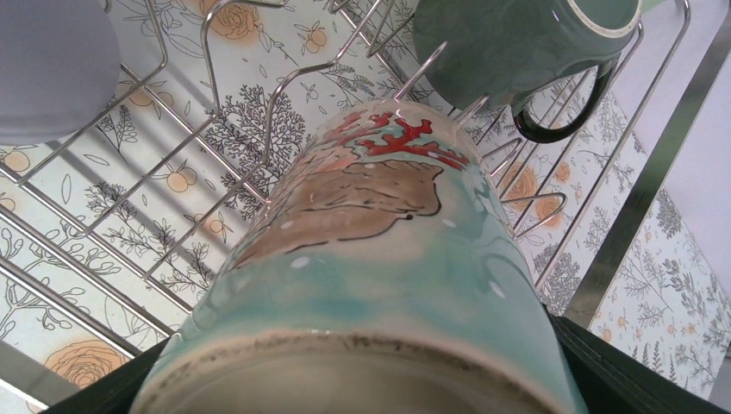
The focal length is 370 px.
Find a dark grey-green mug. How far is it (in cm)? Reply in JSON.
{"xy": [524, 43], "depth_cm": 17.5}
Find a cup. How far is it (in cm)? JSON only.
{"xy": [369, 312], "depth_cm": 5.6}
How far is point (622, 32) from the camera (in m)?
0.173
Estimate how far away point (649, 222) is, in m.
0.381
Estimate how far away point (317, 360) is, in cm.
5.4
